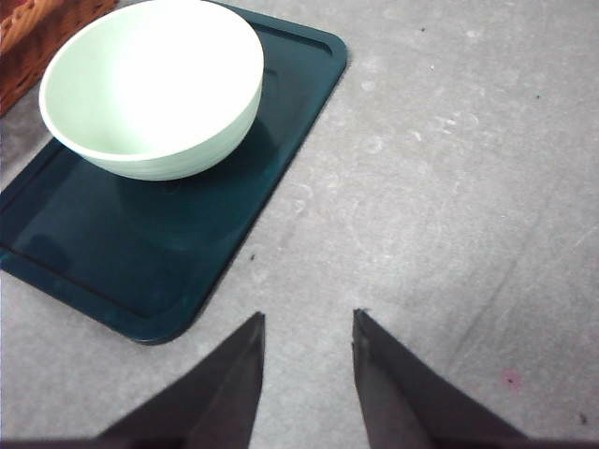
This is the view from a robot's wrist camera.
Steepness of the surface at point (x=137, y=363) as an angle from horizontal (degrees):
0 deg
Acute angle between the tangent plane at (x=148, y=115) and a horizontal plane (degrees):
36 deg
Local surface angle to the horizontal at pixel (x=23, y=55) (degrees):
66 deg
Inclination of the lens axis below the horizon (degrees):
62 deg
